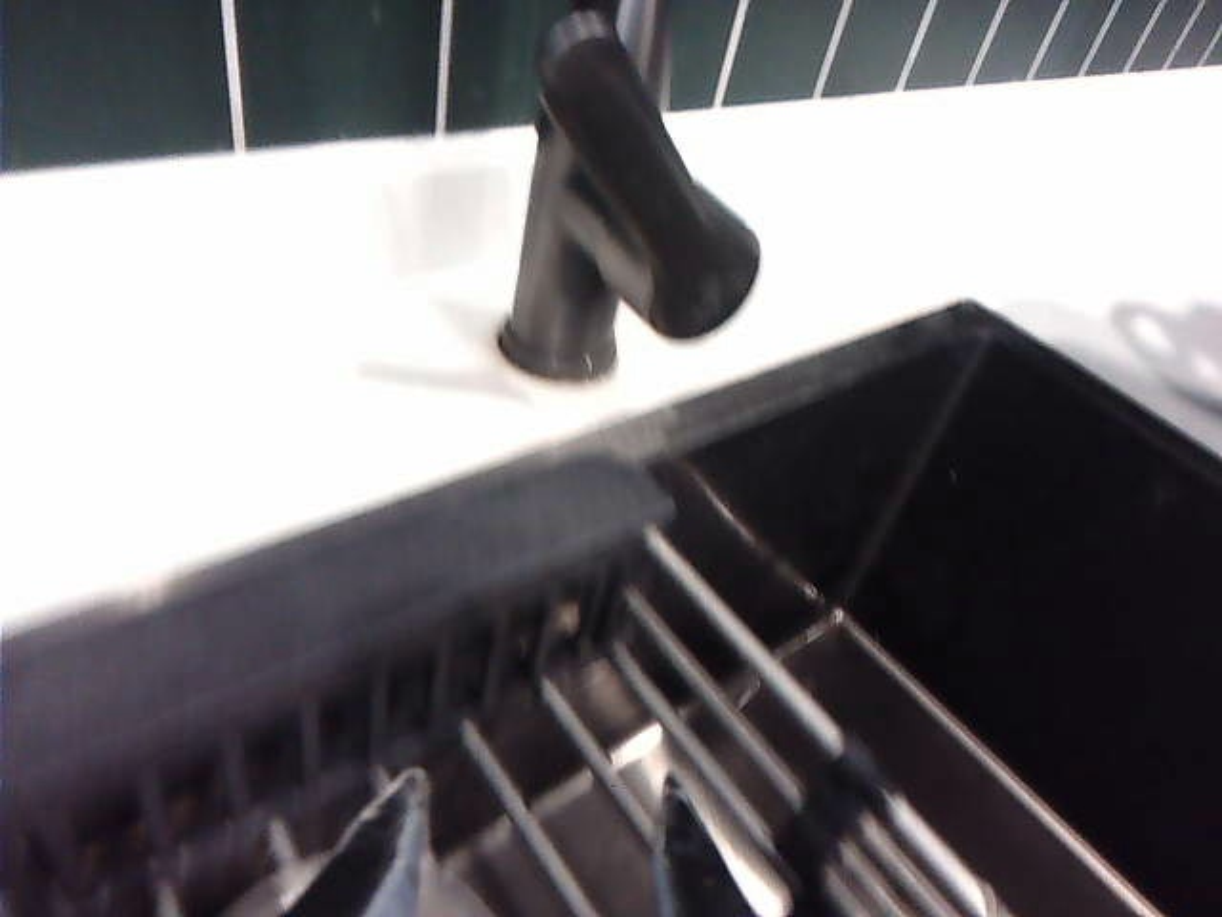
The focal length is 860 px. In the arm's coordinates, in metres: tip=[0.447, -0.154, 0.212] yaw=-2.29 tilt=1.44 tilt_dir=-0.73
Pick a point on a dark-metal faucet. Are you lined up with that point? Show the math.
Dark-metal faucet: at (684, 268)
Spot straight below the gripper: below the picture
Offset right in the picture ~ 0.024 m
Offset up in the picture ~ 0.179 m
Picture right, in the arm's axes = (cos(yaw), sin(yaw)) = (cos(-2.29), sin(-2.29)) = (-0.659, -0.752)
Picture up, in the arm's axes = (-sin(yaw), cos(yaw)) = (0.752, -0.659)
Move = offset right * picture right + offset up * picture up = 0.024 * (-0.659, -0.752) + 0.179 * (0.752, -0.659) = (0.119, -0.136) m
New position = tip + move = (0.447, -0.154) + (0.119, -0.136) = (0.566, -0.290) m
Length of the move = sqrt(0.119**2 + (-0.136)**2) = 0.181 m
Lined up (within 0.02 m)? 0.181 >= 0.02, so no
